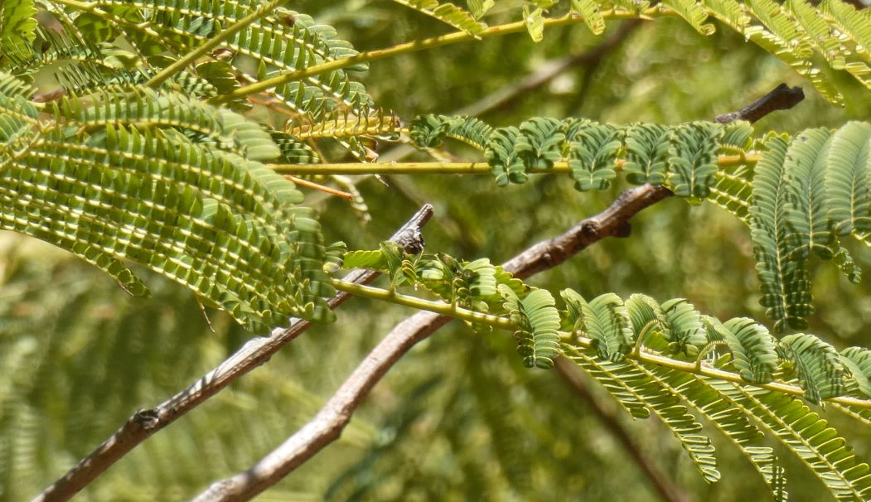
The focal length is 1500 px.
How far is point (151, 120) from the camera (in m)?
0.29
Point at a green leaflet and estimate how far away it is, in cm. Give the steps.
Position in the image: (776, 243)
Endpoints: (766, 142), (785, 327)
Apparent size = √((785 - 766)² + (327 - 142)²) = 186 px
True size ≈ 3.9 cm
Depth = focal length × true size / apparent size = 1500 × 3.9 / 186 = 31.5 cm
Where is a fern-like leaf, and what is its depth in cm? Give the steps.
Position in the image: (534, 325)
Endpoints: (507, 287), (548, 367)
Apparent size = √((548 - 507)² + (367 - 287)²) = 90 px
True size ≈ 1.9 cm
Depth = focal length × true size / apparent size = 1500 × 1.9 / 90 = 31.7 cm
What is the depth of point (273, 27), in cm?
33.4
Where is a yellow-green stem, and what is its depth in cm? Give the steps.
Position in the image: (448, 166)
Endpoints: (268, 166), (758, 156)
Apparent size = √((758 - 268)² + (166 - 156)²) = 490 px
True size ≈ 10.4 cm
Depth = focal length × true size / apparent size = 1500 × 10.4 / 490 = 31.8 cm
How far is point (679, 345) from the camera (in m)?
0.31
